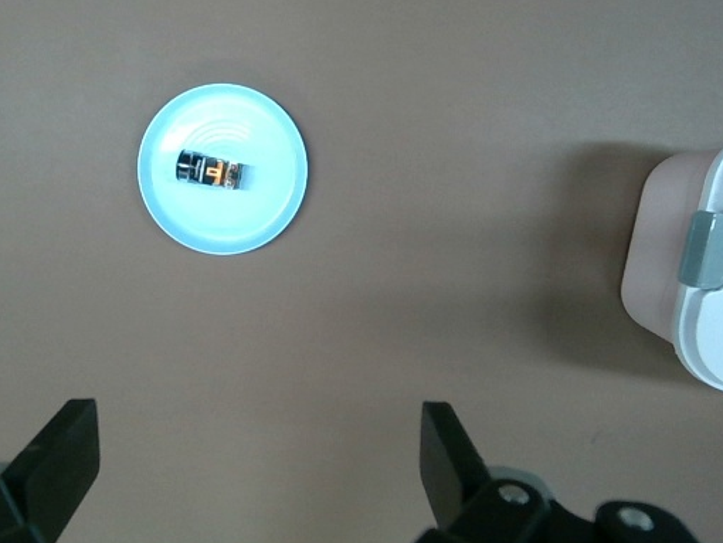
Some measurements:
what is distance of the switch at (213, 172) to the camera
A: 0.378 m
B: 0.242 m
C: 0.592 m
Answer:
C
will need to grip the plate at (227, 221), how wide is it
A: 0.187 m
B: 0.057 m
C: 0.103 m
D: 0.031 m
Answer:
A
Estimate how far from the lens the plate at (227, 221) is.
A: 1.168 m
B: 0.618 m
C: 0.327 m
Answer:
B
